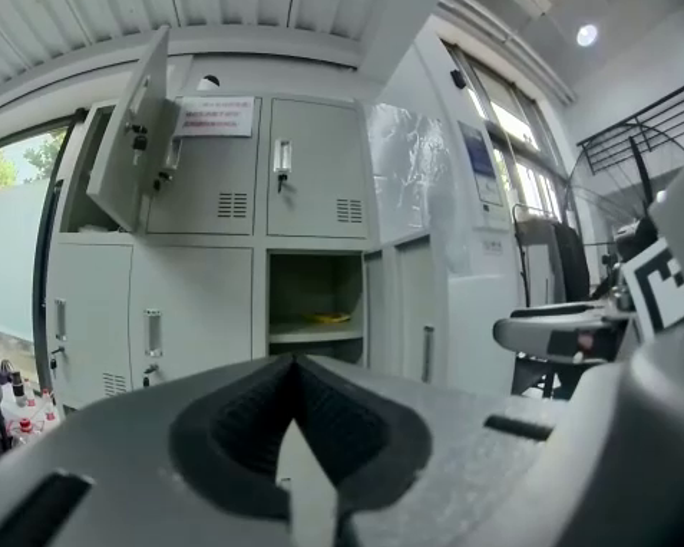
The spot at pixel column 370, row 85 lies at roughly 46.4 inches from the camera.
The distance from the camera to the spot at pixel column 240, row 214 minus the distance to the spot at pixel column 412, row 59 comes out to -36.8 inches.
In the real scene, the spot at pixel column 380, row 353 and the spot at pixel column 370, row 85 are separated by 63.3 inches, point to point.
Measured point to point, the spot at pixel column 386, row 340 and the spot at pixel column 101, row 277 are 26.3 inches apart.
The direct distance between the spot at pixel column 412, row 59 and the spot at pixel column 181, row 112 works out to 80.8 inches.
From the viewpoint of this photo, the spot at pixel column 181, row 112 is 15.2 inches away.
